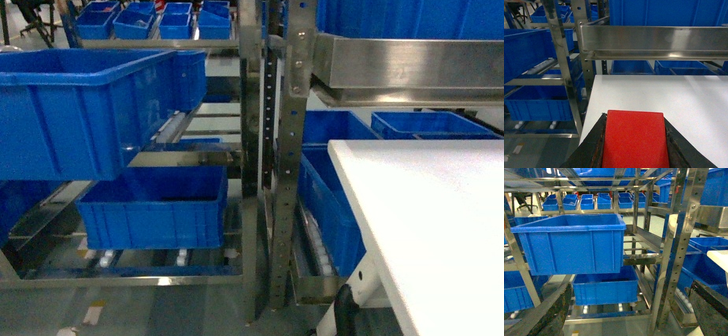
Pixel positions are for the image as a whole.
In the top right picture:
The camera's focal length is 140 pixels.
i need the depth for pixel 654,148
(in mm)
Somewhere near 75 millimetres.

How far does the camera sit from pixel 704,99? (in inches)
Estimated at 16.8 inches.

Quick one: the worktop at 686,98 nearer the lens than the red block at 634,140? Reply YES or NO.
NO

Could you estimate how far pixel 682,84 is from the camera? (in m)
It's roughly 0.488 metres from the lens.

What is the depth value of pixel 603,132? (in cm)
The depth is 7.9 centimetres.

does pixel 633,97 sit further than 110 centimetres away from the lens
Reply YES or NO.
NO

